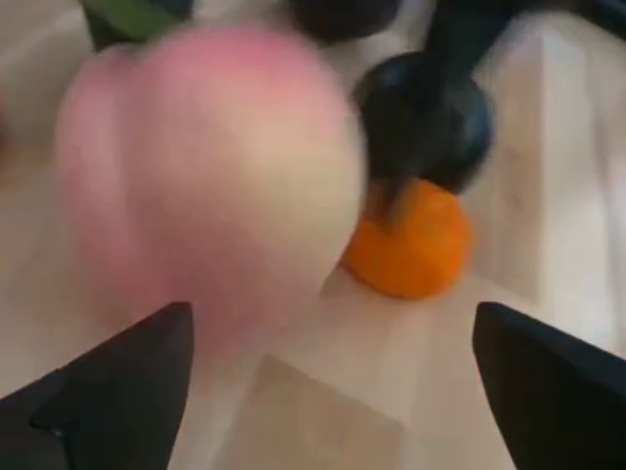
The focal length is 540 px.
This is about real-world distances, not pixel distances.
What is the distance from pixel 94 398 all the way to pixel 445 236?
0.435 feet

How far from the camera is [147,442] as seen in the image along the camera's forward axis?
0.079m

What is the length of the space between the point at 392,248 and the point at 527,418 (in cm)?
8.8

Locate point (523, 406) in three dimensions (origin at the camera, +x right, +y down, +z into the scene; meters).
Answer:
(0.035, 0.028, 0.089)

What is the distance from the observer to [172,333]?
0.088m

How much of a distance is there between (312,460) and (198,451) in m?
0.030

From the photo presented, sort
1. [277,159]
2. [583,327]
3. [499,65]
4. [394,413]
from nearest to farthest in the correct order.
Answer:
1. [277,159]
2. [394,413]
3. [583,327]
4. [499,65]

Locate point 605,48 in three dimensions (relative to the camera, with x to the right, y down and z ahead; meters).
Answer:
(0.241, -0.154, 0.444)

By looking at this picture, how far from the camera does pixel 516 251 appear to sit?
0.228 m

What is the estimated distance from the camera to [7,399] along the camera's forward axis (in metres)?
0.063

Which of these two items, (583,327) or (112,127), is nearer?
(112,127)

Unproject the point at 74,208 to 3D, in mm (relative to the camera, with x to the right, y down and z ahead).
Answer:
(-53, -6, 117)

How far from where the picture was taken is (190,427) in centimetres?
13.3

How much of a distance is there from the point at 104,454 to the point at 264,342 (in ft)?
0.303

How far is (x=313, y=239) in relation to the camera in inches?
4.64

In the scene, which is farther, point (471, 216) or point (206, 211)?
point (471, 216)

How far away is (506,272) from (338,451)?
11.0 centimetres

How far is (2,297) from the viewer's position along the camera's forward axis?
5.30 inches

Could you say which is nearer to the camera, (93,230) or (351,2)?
(93,230)

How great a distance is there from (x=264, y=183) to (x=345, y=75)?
0.172 meters

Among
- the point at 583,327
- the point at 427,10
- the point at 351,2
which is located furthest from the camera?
the point at 351,2

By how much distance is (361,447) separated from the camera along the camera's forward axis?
147 millimetres

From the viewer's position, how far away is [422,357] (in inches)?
6.87
